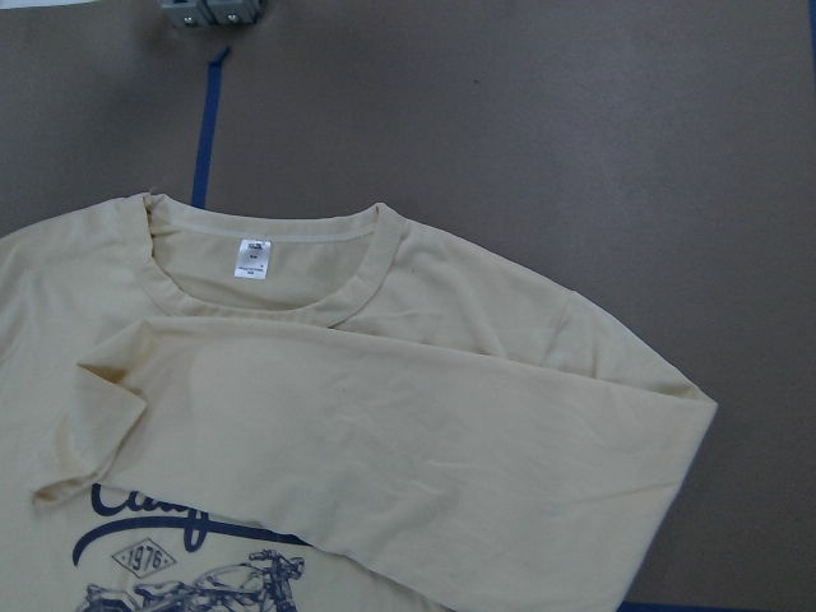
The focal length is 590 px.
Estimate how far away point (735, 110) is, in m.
0.368
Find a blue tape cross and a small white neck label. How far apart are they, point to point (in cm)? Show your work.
Blue tape cross: at (213, 75), depth ≈ 42.1 cm
Small white neck label: at (253, 251), depth ≈ 38.7 cm
Offset in the image plane ≈ 13.4 cm
Depth offset = 42.1 - 38.7 = 3.4 cm
Straight-line distance = √(offset in the image plane² + depth offset²) = √(13.4² + 3.4²) = 13.8 cm
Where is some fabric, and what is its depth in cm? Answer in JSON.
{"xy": [403, 404], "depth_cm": 35.1}
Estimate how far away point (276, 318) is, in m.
0.376
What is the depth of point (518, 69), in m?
0.393
